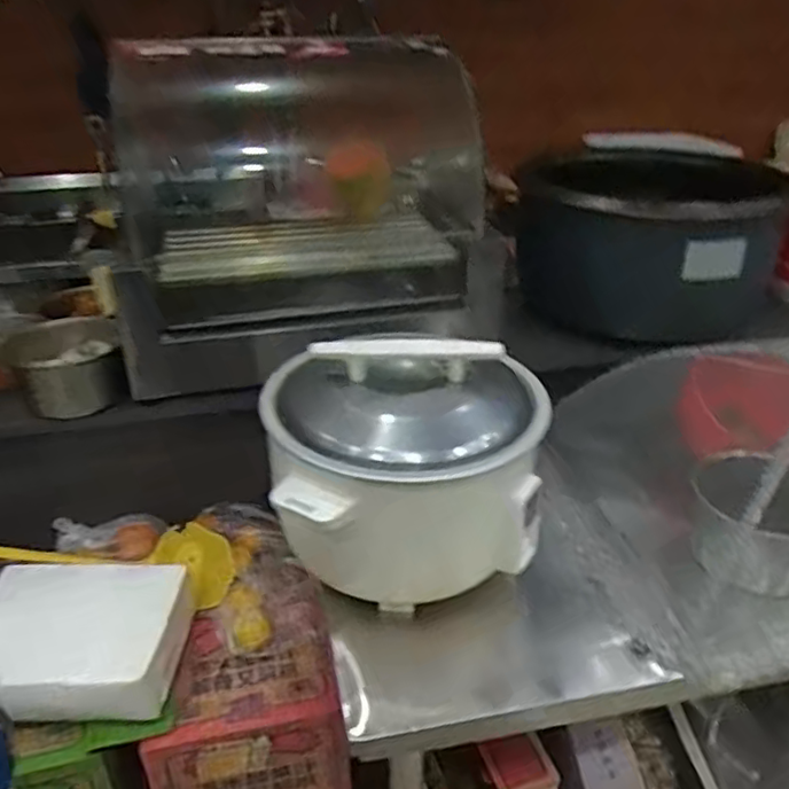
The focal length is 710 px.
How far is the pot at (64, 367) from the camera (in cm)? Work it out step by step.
Opposite edges: (0, 363), (123, 363)
Actual size ≈ 18.0 cm
Size in the image = 123 - 0 = 123 px
Distance = focal length · actual size / size in the image = 710 · 18.0 / 123 = 103.9 cm
